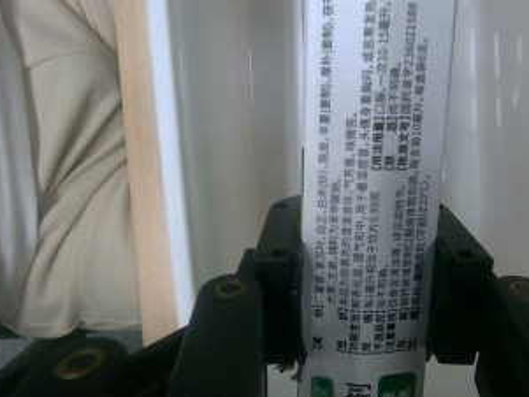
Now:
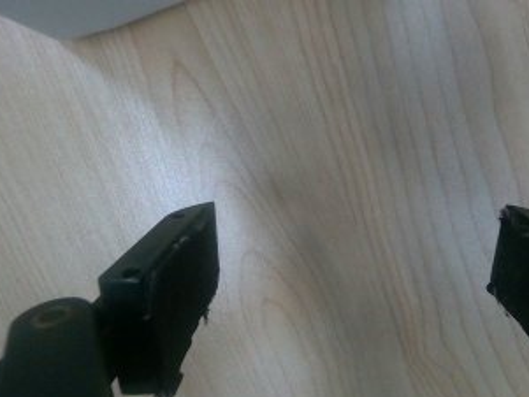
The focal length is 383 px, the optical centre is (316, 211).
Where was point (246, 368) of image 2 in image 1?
out of view
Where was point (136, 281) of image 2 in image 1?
on the gripper
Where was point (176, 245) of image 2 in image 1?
on the gripper
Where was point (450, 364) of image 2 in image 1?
out of view
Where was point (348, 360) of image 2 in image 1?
out of view
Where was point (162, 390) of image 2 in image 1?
on the gripper
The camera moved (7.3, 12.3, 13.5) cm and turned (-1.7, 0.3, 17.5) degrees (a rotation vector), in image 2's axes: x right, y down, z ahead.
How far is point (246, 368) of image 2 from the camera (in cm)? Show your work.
In image 1: out of view, so can't triangulate
Estimated depth ≈ 15.8 cm
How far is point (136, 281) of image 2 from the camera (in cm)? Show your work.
In image 1: it moves with the camera, so can't triangulate
Estimated depth ≈ 6.4 cm
